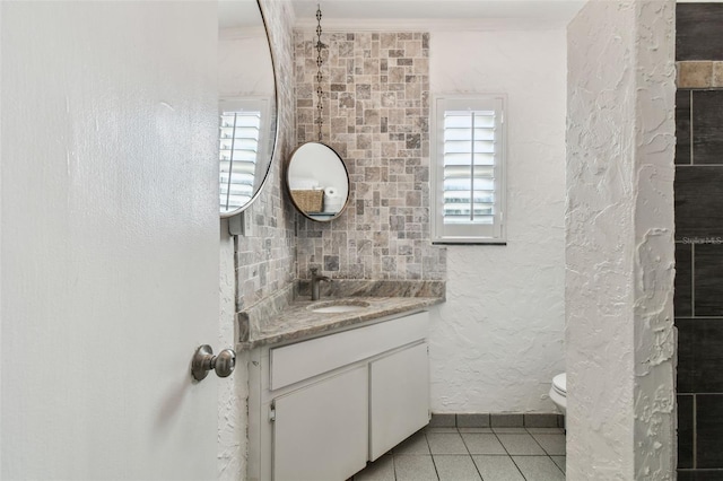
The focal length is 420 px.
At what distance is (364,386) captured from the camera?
196cm

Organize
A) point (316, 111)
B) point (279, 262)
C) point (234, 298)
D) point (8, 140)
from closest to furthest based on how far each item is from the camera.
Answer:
point (8, 140) < point (234, 298) < point (279, 262) < point (316, 111)

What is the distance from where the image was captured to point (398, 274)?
2.61 m

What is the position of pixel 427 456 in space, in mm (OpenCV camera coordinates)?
(350, 1146, 2229)

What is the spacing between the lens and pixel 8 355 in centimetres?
33

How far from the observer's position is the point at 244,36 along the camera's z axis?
1.36 metres

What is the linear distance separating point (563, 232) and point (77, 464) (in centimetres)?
265

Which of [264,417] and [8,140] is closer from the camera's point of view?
[8,140]

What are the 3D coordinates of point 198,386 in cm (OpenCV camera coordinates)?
(-27, 24, 69)

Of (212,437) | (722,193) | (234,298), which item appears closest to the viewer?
(212,437)

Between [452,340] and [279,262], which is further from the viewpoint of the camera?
[452,340]

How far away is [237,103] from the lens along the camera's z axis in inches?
51.9

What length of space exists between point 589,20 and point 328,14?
1.86m

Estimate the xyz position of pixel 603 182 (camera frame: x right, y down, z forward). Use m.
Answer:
(0.54, -0.13, 0.93)

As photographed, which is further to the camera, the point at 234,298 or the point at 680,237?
the point at 234,298

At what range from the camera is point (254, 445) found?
1.50m

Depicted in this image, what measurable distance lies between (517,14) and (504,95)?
1.54 ft

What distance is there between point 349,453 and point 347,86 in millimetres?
2026

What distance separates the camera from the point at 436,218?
2613mm

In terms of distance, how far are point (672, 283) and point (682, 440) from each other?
41cm

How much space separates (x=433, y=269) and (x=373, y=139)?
2.91 feet

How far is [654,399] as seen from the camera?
0.84 metres

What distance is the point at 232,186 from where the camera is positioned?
4.24 feet
